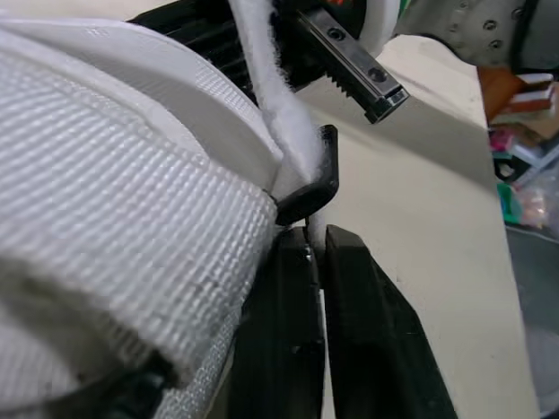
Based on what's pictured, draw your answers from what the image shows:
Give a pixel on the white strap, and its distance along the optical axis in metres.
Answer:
(263, 94), 0.087 metres

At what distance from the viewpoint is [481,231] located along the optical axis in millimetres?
173

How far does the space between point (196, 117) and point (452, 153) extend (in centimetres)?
17.2

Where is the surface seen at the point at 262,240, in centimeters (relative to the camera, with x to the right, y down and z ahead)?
(-0.3, 0.6, 6.5)

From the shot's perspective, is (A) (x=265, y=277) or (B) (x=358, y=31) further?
(B) (x=358, y=31)

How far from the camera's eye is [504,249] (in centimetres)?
17.2

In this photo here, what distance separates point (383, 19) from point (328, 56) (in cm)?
3.7

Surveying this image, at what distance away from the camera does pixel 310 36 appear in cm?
11.2

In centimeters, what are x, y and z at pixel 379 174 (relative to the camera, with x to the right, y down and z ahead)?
(4.7, -1.7, 16.8)

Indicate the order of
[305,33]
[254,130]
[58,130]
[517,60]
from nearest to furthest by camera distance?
[58,130], [254,130], [305,33], [517,60]

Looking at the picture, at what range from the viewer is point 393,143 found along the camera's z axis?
18.7 cm

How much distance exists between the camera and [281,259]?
0.230ft

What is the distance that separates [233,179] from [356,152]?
4.68 inches

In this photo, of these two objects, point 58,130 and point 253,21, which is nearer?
point 58,130

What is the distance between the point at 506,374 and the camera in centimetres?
12.9

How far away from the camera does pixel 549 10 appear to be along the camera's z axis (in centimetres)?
15.1

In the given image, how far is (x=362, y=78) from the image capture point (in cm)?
10.8

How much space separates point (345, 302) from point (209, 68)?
6.1 cm
